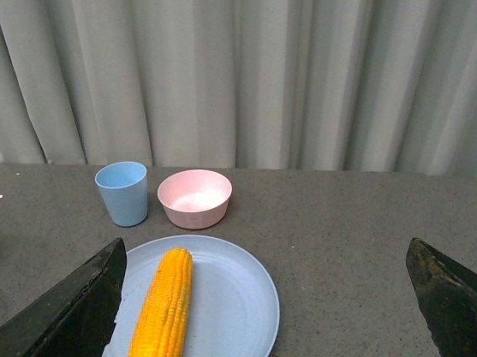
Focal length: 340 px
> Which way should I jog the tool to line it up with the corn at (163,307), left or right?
left
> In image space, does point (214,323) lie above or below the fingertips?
below
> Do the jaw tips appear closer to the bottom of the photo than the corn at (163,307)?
no
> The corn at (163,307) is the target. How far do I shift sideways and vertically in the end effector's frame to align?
left by 7.9 centimeters / down by 23.1 centimeters
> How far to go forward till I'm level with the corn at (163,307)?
15.8 centimeters
